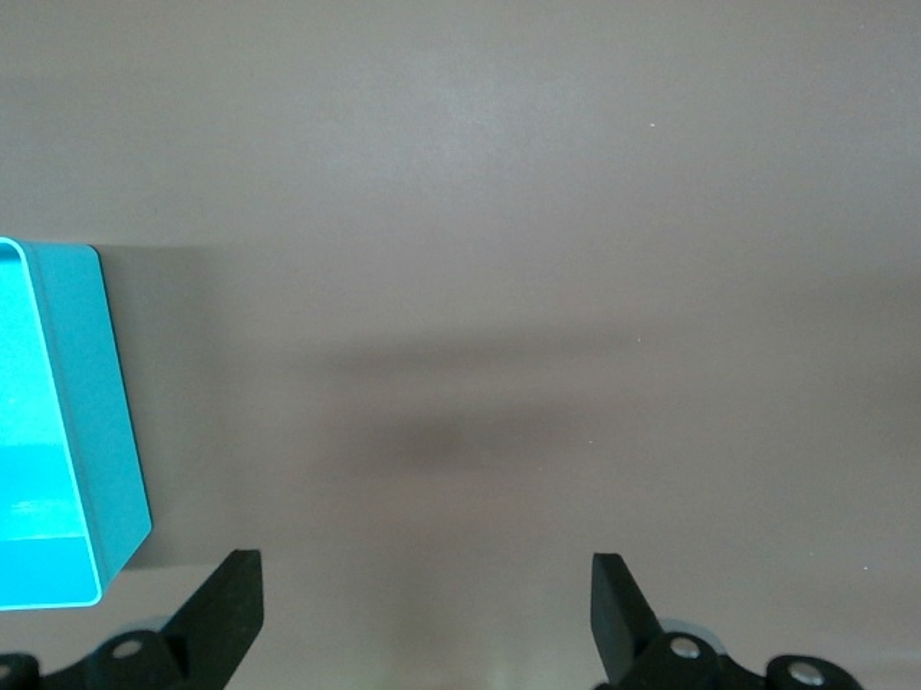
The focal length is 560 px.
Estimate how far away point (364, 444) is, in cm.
56.8
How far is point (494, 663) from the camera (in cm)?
63.6
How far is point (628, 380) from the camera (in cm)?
55.1
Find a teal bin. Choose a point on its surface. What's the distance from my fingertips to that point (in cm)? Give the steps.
Where the fingertips would meet: pixel (430, 561), depth: about 16.4 cm
Teal bin: pixel (75, 453), depth: about 46.1 cm
Ahead = object depth - fingertip depth = 46.1 - 16.4 = 29.7 cm
Right of the fingertips: about -31.4 cm
Down from the fingertips: about 2.3 cm
Total distance = sqrt(ahead^2 + right^2 + down^2) = sqrt(29.7^2 + (-31.4)^2 + 2.3^2) = 43.3 cm
